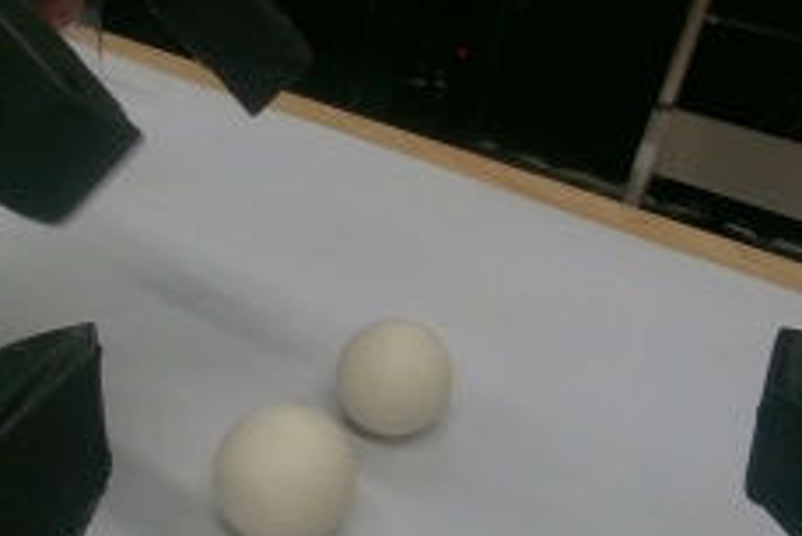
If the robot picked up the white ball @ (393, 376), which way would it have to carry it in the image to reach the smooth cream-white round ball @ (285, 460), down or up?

down

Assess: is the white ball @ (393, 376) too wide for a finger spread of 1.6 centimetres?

yes

